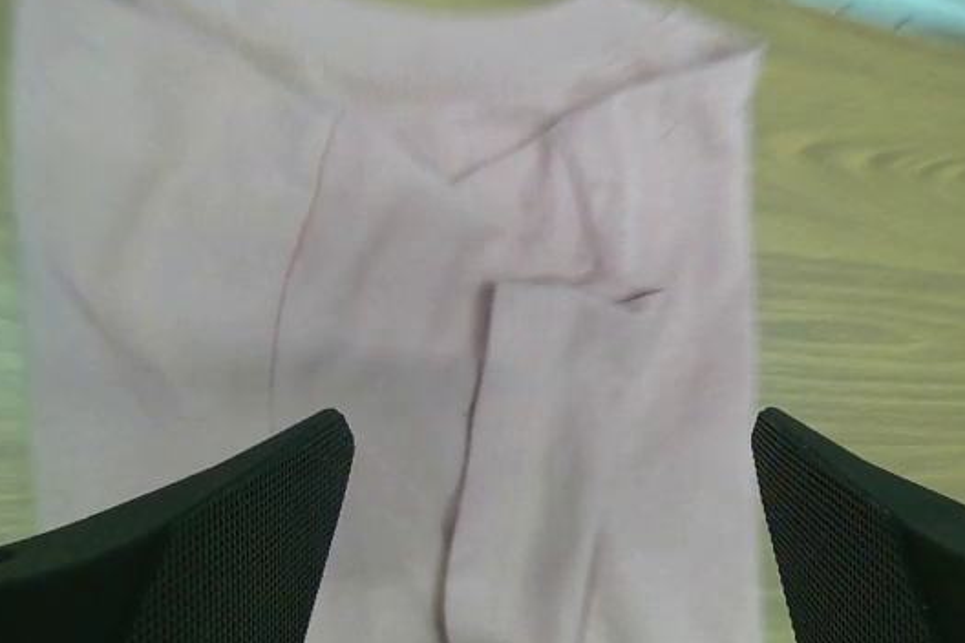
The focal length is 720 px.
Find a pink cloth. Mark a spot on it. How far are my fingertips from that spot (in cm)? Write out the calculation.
Where the fingertips would meet: pixel (549, 417), depth ≈ 14.9 cm
Pink cloth: pixel (455, 229), depth ≈ 25.2 cm
Forward = object depth − fingertip depth = 25.2 − 14.9 = 10.3 cm
Right of the fingertips ≈ -3.7 cm
Down from the fingertips ≈ -5.5 cm
Distance = √(forward² + right² + down²) = √(10.3² + (-3.7)² + (-5.5)²) = 12.2 cm
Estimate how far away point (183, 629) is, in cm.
8.6
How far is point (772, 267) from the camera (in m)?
0.297
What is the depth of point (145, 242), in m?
0.219
